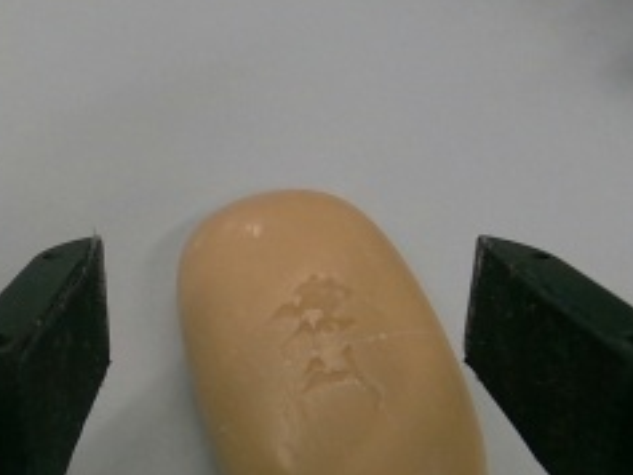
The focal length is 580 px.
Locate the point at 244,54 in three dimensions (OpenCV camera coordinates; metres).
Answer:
(-0.025, -0.062, 0.197)

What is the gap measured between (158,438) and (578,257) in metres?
0.127

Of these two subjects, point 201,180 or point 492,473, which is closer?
point 492,473

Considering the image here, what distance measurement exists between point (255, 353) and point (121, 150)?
0.271 ft

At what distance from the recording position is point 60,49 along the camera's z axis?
184mm

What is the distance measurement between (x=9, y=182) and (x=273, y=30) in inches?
4.12

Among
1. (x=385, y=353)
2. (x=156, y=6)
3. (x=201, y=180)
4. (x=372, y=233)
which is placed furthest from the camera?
(x=156, y=6)

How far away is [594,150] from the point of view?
0.200m

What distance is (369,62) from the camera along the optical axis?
205 millimetres

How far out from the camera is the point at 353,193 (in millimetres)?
175

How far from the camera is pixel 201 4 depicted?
206 mm

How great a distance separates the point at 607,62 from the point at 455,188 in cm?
8.7

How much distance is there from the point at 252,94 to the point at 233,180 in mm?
35

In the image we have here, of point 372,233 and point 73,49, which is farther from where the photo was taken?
point 73,49

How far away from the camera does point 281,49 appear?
0.201 metres

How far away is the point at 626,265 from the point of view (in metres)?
0.179

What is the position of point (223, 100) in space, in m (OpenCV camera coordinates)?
(-0.030, -0.044, 0.185)

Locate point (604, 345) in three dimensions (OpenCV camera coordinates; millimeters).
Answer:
(34, 13, 76)

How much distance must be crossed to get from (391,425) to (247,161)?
0.297ft

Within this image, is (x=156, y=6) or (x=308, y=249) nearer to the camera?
(x=308, y=249)

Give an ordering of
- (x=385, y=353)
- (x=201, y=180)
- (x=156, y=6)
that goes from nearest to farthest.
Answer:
1. (x=385, y=353)
2. (x=201, y=180)
3. (x=156, y=6)

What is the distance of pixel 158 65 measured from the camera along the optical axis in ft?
0.617

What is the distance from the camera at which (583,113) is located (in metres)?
0.208
